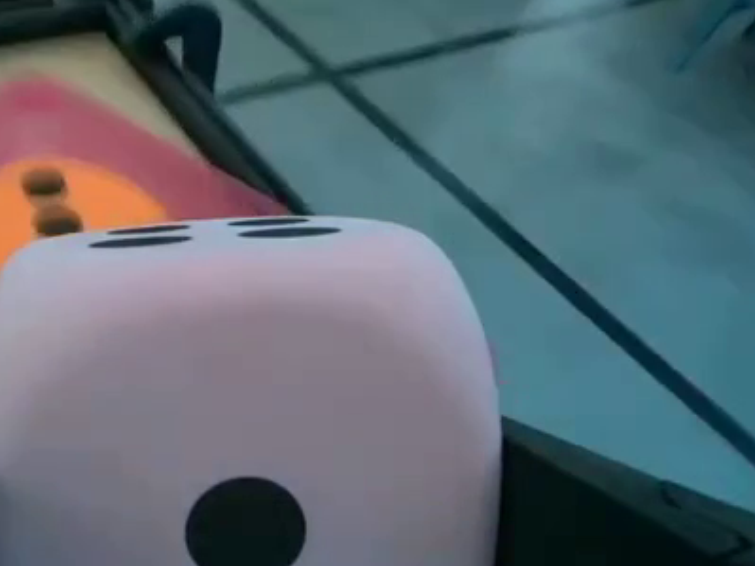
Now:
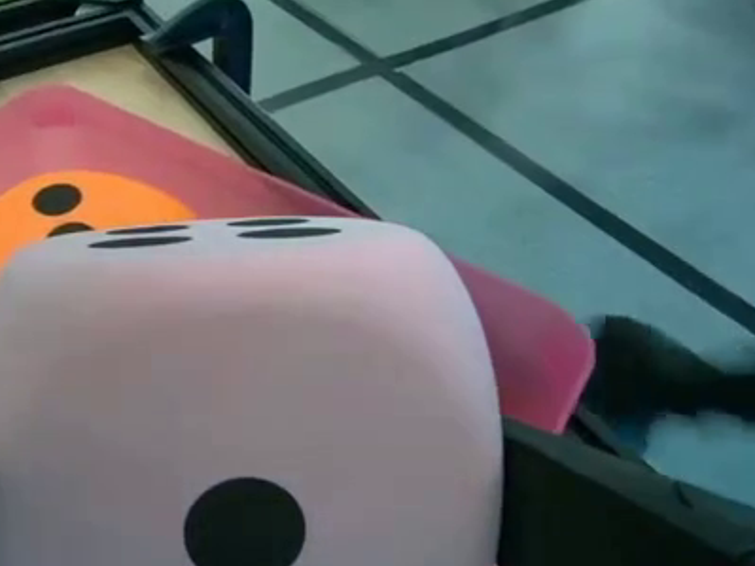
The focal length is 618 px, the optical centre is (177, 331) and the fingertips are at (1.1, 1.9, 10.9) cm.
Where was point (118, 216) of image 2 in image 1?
[102, 208]
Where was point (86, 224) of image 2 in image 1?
[75, 214]
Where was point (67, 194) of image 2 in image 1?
[52, 182]
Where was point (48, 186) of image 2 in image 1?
[33, 173]
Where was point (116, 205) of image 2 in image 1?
[99, 197]
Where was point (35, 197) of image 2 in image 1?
[22, 184]
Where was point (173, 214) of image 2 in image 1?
[150, 209]
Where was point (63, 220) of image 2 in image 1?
[51, 209]
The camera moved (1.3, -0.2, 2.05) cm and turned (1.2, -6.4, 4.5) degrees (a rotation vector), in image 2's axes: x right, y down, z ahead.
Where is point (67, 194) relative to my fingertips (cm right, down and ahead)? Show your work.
Same point in image 1: (52, 182)
Lens distortion: small
Without the rotation = (52, 182) rotated by (-1.2, 6.4, -4.5) degrees = (112, 205)
Disparity in x = 112 - 67 = 45 px
Pixels from centre = 112 - 177 = -65 px
Depth = (focal length × move right - pixels from centre × move ahead) / disparity = (618 × 1.3 - (-65) × 2.05) / 45 = (803.4 - (-133.25)) / 45 = 936.65 / 45 = 20.8 cm
Right of the camera = (x - centre x) × depth / focal length = (67 - 177) × 20.8 / 618 = -3.7 cm
Down from the camera = (y - centre y) × depth / focal length = (194 - 331) × 20.8 / 618 = -4.6 cm
Offset = (right, down, depth) - fingertips = (-3.7, -4.6, 20.8) - (1.1, 1.9, 10.9) = (-4.8, -6.5, 9.9) cm
Between the fingers? no
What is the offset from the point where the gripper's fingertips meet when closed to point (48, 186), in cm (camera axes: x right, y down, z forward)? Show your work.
Same point in image 1: (33, 173)
Lens distortion: small
Without the rotation = (33, 173) rotated by (-1.2, 6.4, -4.5) degrees = (94, 199)
Disparity in x = 94 - 48 = 46 px
Pixels from centre = 94 - 177 = -83 px
Depth = (focal length × move right - pixels from centre × move ahead) / disparity = (618 × 1.3 - (-83) × 2.05) / 46 = (803.4 - (-170.15)) / 46 = 973.55 / 46 = 21.2 cm
Right of the camera = (x - centre x) × depth / focal length = (48 - 177) × 21.2 / 618 = -4.4 cm
Down from the camera = (y - centre y) × depth / focal length = (186 - 331) × 21.2 / 618 = -5.0 cm
Offset = (right, down, depth) - fingertips = (-4.4, -5.0, 21.2) - (1.1, 1.9, 10.9) = (-5.5, -6.9, 10.3) cm
Between the fingers? no
